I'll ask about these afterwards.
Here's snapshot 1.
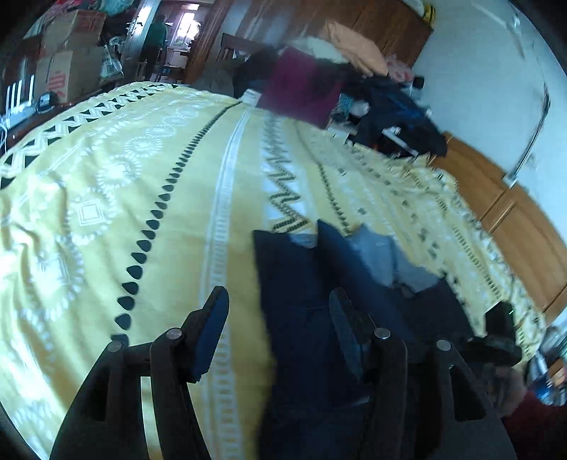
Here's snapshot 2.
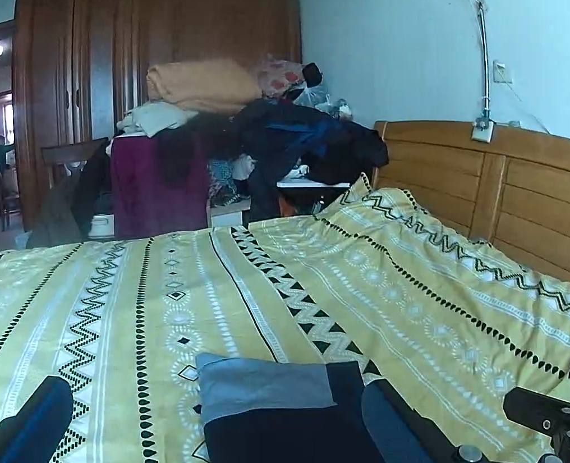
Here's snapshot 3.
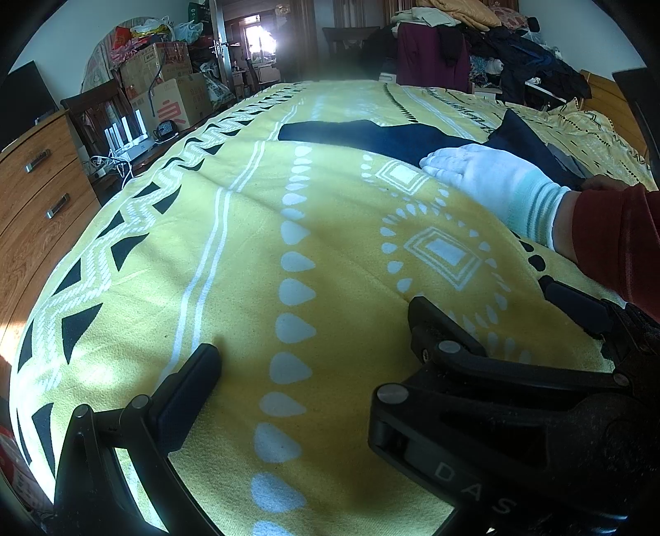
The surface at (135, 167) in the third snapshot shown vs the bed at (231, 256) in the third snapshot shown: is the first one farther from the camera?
Yep.

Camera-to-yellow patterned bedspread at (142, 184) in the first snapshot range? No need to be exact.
Depth: 255 mm.

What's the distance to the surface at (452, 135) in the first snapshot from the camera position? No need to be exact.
I'd estimate 1190 mm.

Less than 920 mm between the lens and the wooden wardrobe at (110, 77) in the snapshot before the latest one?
Nope.

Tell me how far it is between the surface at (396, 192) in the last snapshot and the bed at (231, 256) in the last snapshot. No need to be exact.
Around 135 mm, point to point.

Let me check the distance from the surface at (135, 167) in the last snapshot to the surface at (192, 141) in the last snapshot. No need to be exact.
Straight line: 839 mm.

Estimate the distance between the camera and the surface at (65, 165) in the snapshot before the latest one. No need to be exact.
Approximately 1852 mm.

